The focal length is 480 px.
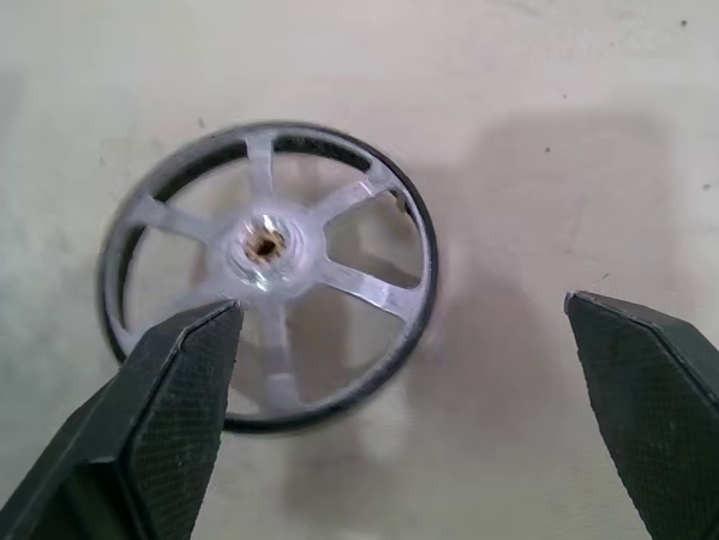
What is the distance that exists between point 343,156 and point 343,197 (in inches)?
0.49

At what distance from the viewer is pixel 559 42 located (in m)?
0.155

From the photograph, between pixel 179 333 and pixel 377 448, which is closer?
pixel 179 333

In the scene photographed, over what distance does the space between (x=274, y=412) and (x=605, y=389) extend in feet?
0.229

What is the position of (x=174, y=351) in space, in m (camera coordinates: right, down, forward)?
(-0.028, 0.012, 0.072)

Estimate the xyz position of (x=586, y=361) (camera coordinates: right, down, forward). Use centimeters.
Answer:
(4.6, 1.9, 9.5)

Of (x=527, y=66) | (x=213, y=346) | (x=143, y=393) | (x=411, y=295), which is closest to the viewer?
(x=143, y=393)

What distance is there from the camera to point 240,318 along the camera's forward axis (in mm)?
100

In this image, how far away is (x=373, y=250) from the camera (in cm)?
13.5

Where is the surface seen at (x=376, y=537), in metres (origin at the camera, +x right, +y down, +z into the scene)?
(0.004, 0.064, 0.112)

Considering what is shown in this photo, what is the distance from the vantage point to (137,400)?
0.063 m

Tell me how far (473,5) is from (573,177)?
0.071 meters

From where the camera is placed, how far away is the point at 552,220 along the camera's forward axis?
0.136 m

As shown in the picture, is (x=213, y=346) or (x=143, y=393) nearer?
(x=143, y=393)

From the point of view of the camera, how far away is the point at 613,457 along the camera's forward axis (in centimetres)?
8.4

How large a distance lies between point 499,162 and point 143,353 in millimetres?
115

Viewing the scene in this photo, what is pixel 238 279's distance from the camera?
11.3 cm

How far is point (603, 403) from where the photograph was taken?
89 mm

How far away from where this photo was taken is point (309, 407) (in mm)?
110

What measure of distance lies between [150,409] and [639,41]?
0.174m

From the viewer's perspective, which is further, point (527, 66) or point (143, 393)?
point (527, 66)

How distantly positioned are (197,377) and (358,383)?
0.042 meters

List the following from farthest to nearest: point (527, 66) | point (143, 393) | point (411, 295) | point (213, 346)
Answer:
point (527, 66), point (411, 295), point (213, 346), point (143, 393)
